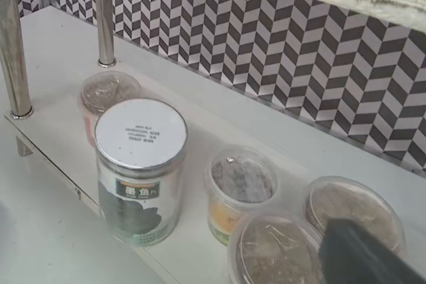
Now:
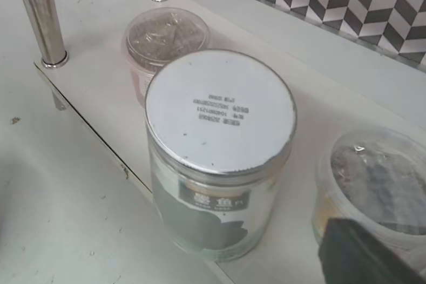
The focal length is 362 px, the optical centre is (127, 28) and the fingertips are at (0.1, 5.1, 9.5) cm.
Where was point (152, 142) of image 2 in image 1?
[99, 155]
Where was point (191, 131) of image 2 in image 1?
[124, 146]
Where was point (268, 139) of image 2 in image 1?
[169, 149]
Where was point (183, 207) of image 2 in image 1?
[119, 200]
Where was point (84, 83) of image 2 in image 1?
[46, 128]
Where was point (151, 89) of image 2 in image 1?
[99, 123]
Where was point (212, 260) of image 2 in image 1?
[139, 246]
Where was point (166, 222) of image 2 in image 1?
[108, 220]
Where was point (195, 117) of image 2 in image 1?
[126, 138]
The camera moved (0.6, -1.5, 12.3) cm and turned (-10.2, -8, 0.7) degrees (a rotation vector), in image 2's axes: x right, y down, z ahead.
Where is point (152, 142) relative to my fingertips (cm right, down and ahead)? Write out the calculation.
In image 1: (99, 155)
Lens distortion: small, but non-square pixels can throw off triangulation
Depth ≈ 20.3 cm
Right of the camera ≈ 1.4 cm
Down from the camera ≈ 6.0 cm
From the fingertips = (right, down, depth) - fingertips = (1.4, 6.0, 20.3) - (0.1, 5.1, 9.5) = (1.3, 0.9, 10.8) cm
If I closed now, would that point be between the fingertips? no
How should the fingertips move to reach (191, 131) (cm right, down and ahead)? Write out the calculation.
In image 1: (124, 146)
Lens distortion: small, but non-square pixels can throw off triangulation
Depth ≈ 19.7 cm
Right of the camera ≈ 3.5 cm
Down from the camera ≈ 5.2 cm
From the fingertips = (right, down, depth) - fingertips = (3.5, 5.2, 19.7) - (0.1, 5.1, 9.5) = (3.4, 0.1, 10.2) cm
If I closed now, would that point be between the fingertips? no
